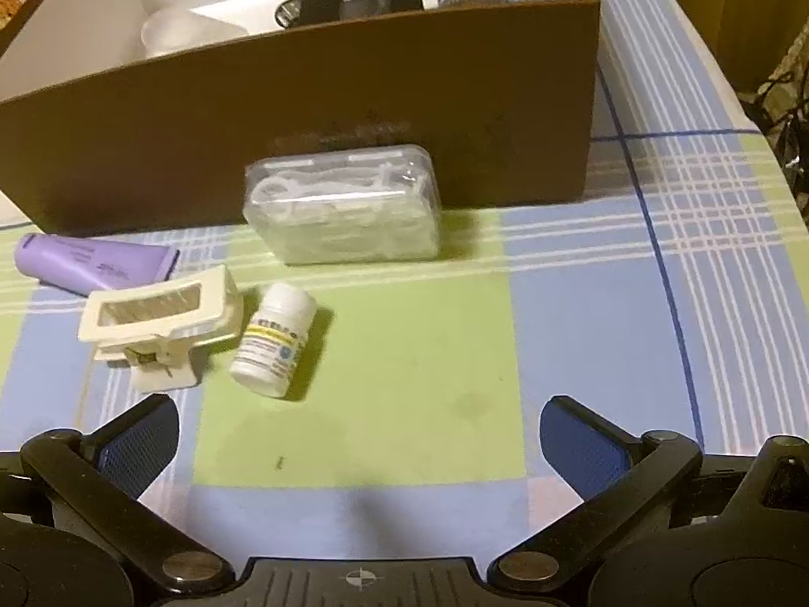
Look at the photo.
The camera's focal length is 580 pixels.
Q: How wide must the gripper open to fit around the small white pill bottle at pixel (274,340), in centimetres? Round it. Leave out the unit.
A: 3
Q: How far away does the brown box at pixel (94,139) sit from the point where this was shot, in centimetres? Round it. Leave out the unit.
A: 26
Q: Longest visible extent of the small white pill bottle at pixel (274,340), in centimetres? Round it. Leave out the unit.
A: 5
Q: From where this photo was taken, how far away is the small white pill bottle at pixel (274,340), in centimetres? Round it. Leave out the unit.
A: 25
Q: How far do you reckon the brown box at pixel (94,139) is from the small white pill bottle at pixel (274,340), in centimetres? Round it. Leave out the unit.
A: 14
